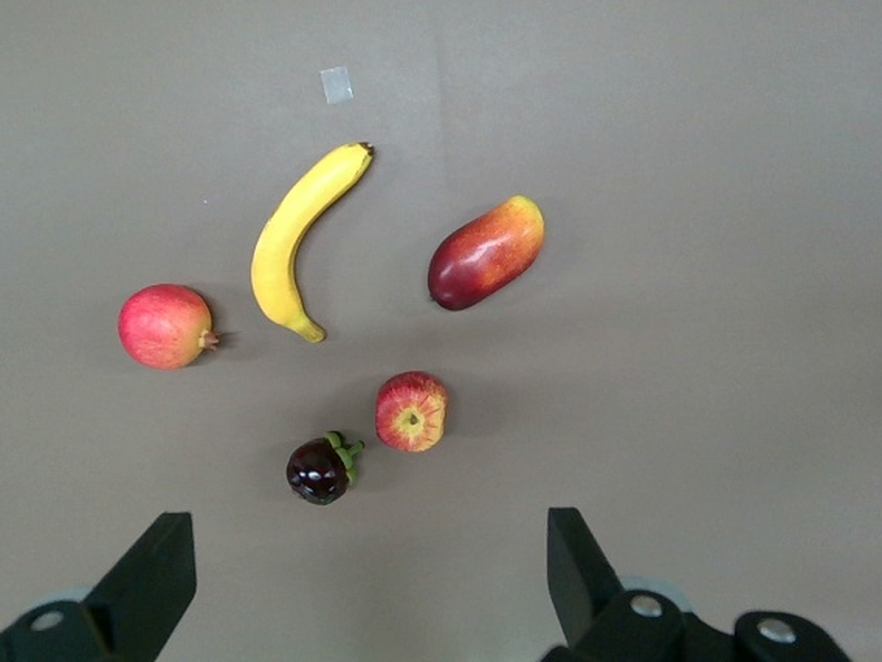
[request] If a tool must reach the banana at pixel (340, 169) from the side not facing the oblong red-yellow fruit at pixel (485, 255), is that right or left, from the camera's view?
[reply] Left.
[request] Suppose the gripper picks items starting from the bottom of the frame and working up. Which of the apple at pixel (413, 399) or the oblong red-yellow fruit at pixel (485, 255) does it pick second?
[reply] The oblong red-yellow fruit.
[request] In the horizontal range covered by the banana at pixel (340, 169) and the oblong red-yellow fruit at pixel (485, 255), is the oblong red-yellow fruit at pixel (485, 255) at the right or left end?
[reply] Right.
